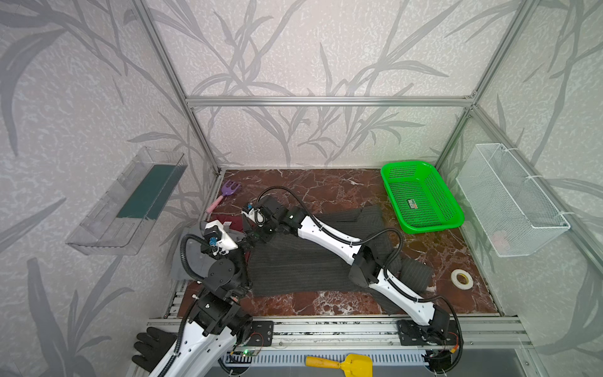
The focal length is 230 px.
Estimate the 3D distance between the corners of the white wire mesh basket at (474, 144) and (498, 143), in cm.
9.6
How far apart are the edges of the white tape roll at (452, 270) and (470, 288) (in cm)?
8.0
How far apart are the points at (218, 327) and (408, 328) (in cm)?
59.3
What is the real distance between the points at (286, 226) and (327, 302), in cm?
35.1
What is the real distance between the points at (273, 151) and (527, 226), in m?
1.033
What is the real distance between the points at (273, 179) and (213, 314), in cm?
76.9
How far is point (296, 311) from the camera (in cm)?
80.6
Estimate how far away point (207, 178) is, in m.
1.228
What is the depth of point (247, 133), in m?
1.124
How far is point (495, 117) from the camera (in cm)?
89.4
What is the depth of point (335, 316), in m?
0.802
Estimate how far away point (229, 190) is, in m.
1.137
